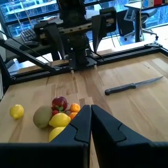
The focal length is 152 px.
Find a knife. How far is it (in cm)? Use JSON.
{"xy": [133, 86], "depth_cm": 50.2}
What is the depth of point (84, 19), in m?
0.332
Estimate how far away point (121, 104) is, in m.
0.448
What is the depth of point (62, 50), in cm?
30.6
